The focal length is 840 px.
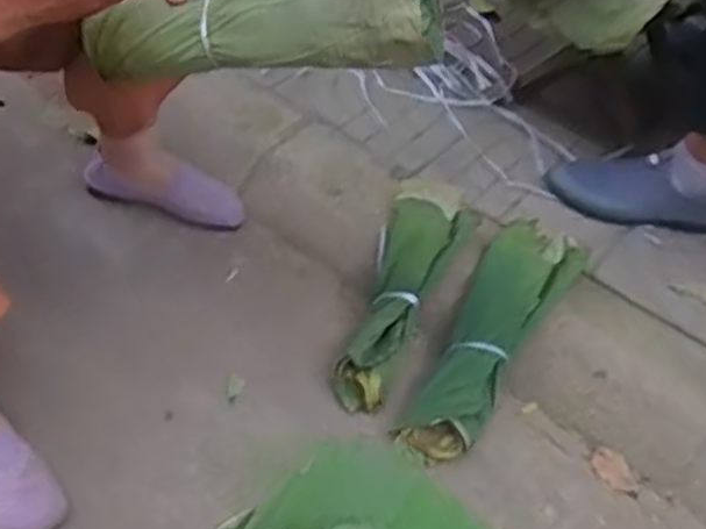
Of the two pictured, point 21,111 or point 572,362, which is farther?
point 21,111

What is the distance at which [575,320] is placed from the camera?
1.134m

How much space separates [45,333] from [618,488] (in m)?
0.770

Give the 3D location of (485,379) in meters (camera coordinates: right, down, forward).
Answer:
(0.161, 0.140, 1.042)

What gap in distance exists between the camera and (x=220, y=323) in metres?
1.176

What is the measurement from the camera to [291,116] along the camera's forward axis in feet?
4.291

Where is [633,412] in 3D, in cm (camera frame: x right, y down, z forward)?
(35.0, 18.5, 108.6)

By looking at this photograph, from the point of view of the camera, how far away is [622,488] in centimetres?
105.8

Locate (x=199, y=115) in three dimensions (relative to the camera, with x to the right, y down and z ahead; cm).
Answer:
(-25.0, -24.3, 135.3)

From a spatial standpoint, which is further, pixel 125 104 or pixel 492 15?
pixel 492 15

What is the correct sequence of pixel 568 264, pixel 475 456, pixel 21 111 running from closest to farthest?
pixel 475 456 < pixel 568 264 < pixel 21 111

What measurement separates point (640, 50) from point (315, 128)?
653 millimetres

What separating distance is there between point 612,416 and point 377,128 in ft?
1.854

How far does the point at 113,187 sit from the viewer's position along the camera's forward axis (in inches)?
48.24

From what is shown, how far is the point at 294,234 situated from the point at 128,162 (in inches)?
10.30

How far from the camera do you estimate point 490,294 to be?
3.662ft

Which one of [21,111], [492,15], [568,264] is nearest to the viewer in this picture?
[568,264]

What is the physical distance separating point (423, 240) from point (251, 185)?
31.1 centimetres

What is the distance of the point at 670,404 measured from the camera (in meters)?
1.080

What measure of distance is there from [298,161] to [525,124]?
387 millimetres

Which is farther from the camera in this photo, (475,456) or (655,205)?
(655,205)

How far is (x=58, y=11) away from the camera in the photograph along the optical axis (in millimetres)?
660

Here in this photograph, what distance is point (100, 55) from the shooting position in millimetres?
774
